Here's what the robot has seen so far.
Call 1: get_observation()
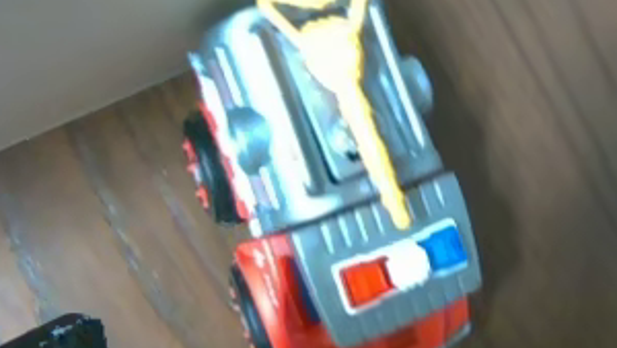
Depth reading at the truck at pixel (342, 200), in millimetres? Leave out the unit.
147

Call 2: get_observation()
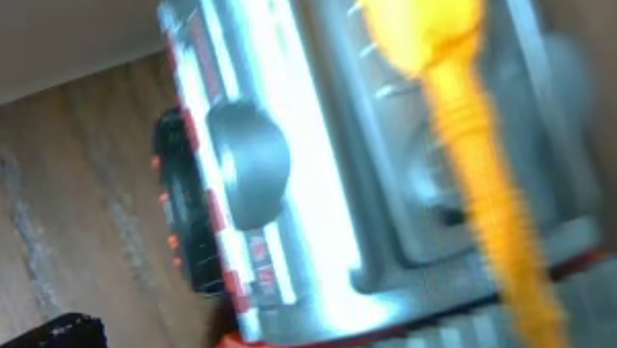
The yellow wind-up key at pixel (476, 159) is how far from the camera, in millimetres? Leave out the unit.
69

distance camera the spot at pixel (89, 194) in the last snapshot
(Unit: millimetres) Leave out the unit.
135

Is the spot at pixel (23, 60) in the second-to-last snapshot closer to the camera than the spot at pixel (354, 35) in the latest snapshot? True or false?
False

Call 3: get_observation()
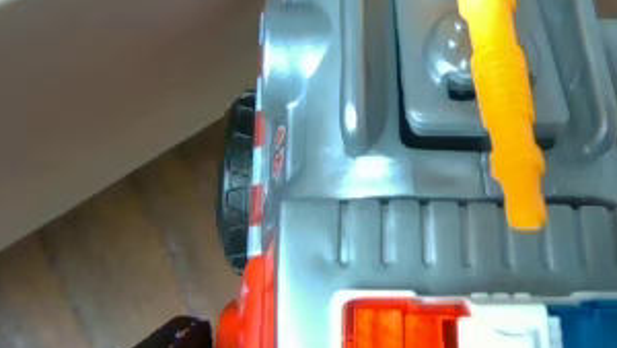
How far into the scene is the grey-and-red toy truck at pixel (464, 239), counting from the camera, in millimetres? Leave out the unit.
66

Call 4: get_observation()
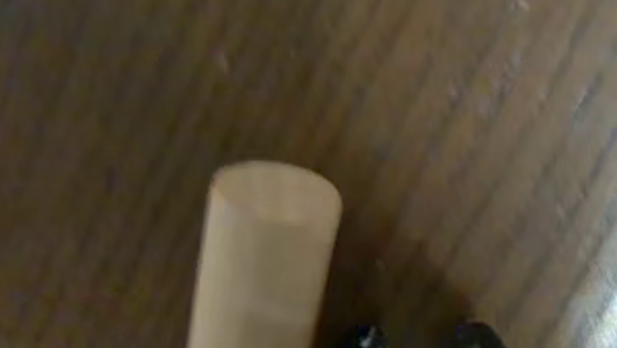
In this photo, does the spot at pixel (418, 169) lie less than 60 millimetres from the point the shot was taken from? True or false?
False

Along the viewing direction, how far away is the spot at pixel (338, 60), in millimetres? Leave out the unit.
89

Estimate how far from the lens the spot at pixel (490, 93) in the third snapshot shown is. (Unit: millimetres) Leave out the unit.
69

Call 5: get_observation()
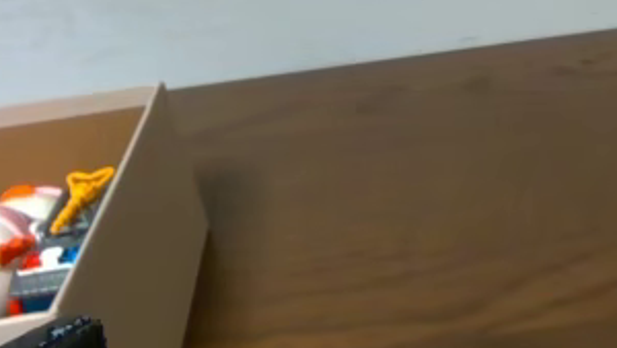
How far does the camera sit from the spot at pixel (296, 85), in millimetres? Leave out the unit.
597

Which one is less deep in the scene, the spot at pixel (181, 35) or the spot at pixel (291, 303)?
spot at pixel (291, 303)

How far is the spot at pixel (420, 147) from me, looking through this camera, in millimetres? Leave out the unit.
476

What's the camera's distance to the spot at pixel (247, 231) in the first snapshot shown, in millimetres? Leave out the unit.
210

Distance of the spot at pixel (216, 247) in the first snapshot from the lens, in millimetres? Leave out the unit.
208

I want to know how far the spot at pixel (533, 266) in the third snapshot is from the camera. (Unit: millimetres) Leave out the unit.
65

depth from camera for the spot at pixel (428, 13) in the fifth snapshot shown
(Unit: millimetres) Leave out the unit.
585

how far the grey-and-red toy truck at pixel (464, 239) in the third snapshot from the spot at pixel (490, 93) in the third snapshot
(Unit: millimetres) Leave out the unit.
16

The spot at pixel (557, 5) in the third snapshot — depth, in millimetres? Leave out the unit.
78

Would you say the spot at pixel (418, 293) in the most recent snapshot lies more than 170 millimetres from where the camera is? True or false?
True

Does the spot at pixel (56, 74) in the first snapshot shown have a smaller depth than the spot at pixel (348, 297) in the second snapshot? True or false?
False

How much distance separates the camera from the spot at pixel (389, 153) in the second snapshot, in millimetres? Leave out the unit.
73

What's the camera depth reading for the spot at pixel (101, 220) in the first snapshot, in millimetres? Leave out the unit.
204

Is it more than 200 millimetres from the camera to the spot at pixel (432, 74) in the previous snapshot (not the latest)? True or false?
False

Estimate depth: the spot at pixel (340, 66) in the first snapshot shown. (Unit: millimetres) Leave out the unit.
141

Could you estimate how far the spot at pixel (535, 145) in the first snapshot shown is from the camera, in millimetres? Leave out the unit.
231

